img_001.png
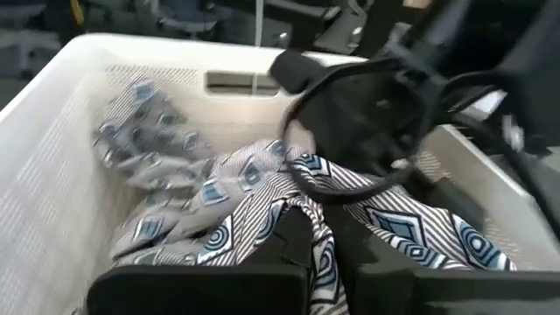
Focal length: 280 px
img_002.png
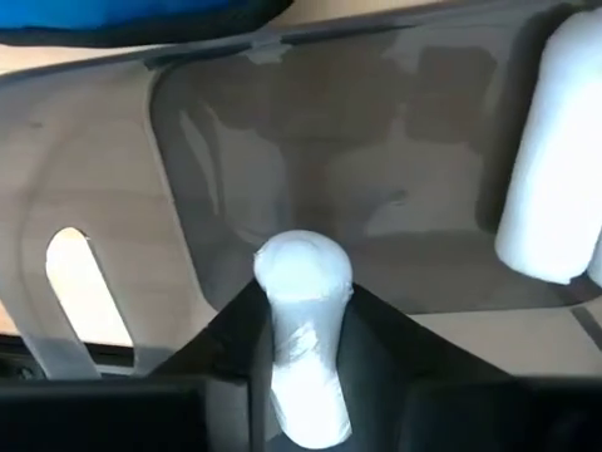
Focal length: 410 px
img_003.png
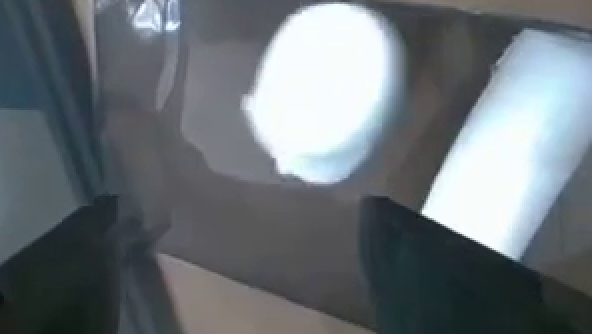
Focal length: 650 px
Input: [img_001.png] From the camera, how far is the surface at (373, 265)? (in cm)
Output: 5.9
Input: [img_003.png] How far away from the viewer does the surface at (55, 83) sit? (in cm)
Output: 24.2
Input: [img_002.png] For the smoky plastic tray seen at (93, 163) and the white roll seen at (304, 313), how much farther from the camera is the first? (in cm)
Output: 6.5
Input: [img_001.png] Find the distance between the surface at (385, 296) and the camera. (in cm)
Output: 4.7
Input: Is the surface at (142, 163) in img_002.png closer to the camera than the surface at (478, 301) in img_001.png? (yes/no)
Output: no
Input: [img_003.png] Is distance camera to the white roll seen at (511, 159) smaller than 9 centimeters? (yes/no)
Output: no
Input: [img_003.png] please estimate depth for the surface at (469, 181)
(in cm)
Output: 17.8
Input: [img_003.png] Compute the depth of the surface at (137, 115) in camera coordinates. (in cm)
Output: 23.3
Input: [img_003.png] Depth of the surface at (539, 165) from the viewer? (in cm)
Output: 17.1
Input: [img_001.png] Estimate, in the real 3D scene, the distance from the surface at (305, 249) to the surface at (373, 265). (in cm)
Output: 1.6
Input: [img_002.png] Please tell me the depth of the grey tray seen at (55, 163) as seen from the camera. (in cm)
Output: 15.4
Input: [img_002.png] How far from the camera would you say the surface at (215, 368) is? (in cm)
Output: 5.9
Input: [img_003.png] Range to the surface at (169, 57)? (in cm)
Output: 21.6
